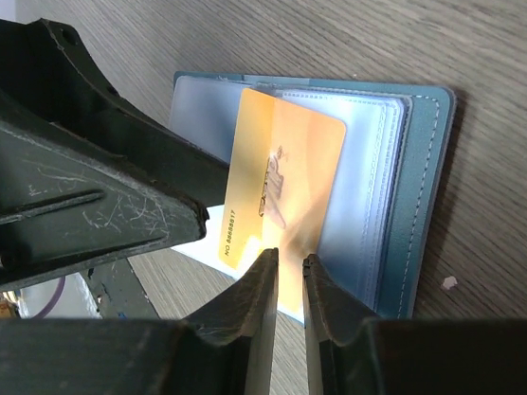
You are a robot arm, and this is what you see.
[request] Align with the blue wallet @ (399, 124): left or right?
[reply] Right
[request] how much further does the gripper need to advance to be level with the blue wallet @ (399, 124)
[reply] Approximately 1.2 cm
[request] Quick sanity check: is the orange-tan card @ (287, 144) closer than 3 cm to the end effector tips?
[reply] No
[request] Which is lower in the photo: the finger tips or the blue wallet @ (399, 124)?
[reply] The finger tips
